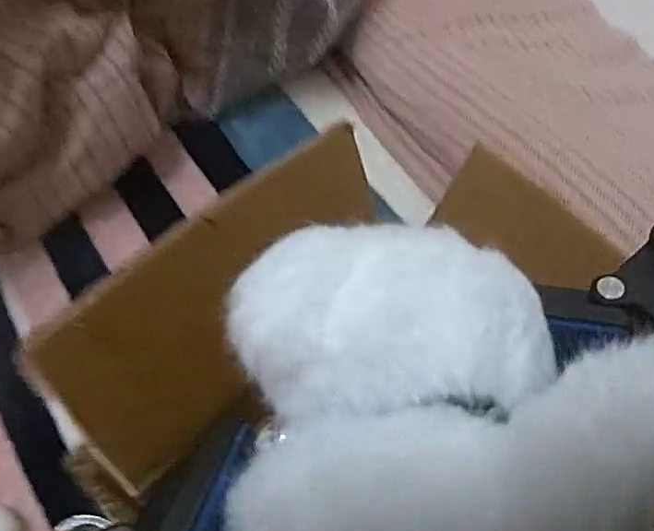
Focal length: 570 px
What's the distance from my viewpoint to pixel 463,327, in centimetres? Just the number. 8.8
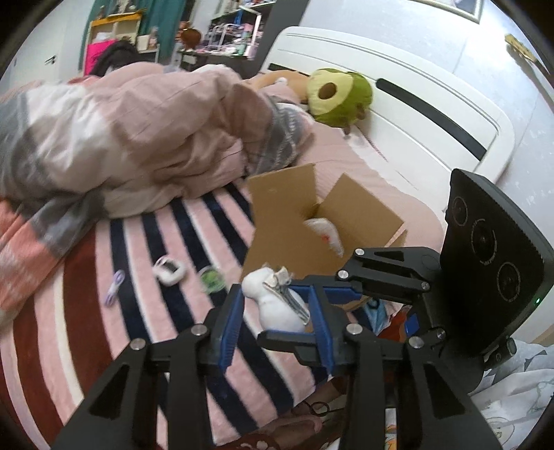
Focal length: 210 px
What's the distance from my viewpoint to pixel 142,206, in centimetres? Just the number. 35.5
